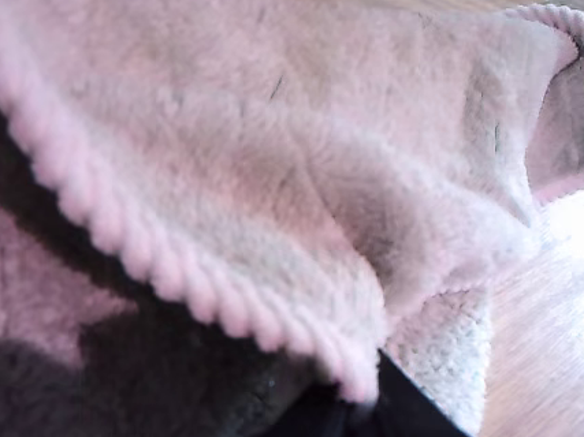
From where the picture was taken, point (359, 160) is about 6.4 inches away.
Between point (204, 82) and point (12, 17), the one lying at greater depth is point (204, 82).
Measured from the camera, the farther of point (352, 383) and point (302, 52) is point (302, 52).
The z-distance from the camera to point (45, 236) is 5.0 inches.
